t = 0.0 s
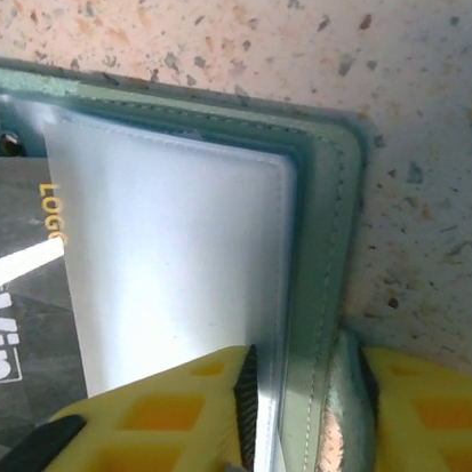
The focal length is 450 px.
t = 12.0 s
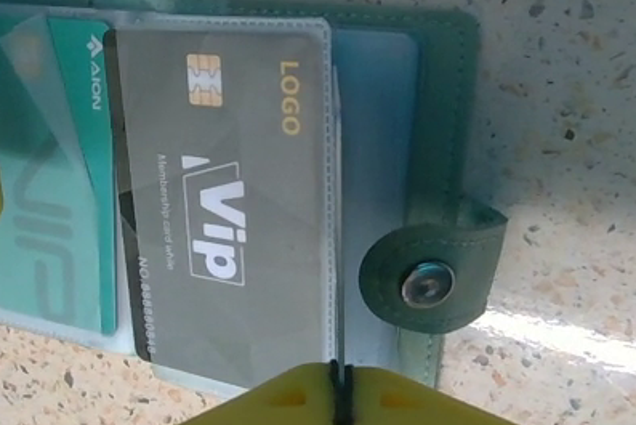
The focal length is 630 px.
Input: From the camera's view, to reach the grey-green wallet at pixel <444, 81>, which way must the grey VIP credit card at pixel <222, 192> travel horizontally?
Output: Right.
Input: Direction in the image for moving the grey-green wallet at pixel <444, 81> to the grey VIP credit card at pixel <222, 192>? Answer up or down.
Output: Down.
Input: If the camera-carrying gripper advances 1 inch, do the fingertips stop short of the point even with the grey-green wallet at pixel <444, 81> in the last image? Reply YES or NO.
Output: YES.
